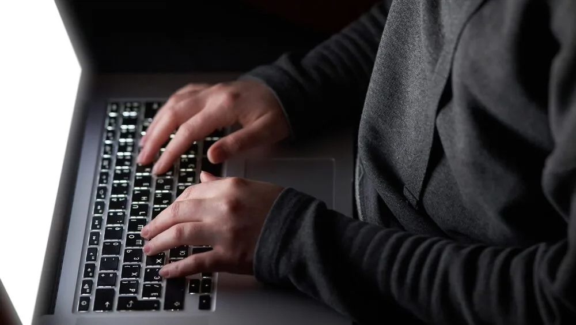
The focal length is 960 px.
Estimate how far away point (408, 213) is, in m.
0.80
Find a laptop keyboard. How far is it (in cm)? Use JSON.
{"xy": [130, 215], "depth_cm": 84.6}
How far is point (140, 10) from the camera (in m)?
1.04
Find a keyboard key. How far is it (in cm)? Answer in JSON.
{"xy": [137, 304], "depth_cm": 79.5}
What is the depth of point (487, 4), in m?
0.65
